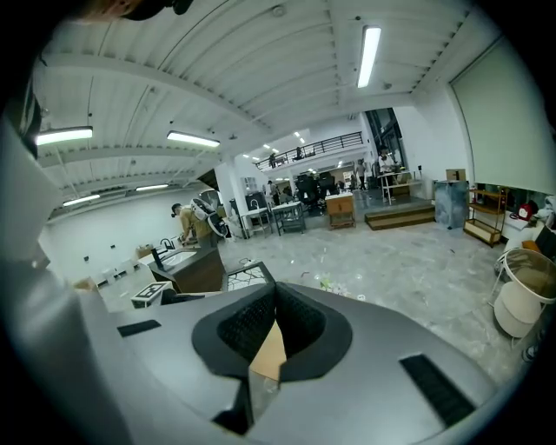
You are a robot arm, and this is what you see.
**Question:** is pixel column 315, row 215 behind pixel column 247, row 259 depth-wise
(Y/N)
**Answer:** Y.

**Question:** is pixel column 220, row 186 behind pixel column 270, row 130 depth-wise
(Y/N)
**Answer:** Y.

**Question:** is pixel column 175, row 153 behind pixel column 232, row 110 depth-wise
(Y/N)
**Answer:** Y.

